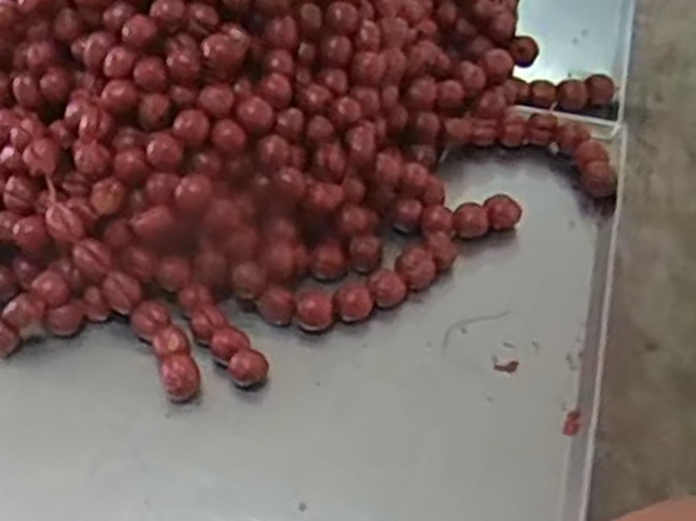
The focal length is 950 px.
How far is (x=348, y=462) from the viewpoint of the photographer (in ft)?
2.687

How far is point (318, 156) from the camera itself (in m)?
0.895

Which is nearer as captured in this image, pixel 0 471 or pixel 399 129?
pixel 0 471

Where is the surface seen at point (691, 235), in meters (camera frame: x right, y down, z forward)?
(0.685, -0.055, 2.029)

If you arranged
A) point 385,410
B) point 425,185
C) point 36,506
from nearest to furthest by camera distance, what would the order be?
point 36,506
point 385,410
point 425,185

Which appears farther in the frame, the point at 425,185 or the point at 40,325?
the point at 425,185

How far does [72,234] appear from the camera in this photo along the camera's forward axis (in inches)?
33.23

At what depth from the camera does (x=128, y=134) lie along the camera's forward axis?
0.866 m

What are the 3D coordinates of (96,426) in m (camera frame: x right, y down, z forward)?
(-0.217, 0.143, 0.802)

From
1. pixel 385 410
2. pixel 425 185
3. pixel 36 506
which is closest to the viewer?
pixel 36 506

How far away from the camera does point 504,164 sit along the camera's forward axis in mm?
1058

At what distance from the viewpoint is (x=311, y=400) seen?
0.847 meters

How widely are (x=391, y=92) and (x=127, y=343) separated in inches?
14.29

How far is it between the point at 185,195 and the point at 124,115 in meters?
0.099

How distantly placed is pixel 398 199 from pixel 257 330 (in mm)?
191

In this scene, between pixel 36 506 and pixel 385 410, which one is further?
pixel 385 410

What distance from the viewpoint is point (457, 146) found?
103.1 cm

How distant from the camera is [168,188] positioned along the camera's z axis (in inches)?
33.30

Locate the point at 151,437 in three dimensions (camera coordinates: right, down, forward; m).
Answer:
(-0.169, 0.152, 0.806)

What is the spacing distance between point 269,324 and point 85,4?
35.5 cm

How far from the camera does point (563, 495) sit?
0.819 metres

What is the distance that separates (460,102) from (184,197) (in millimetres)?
342

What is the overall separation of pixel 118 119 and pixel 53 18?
0.133 metres
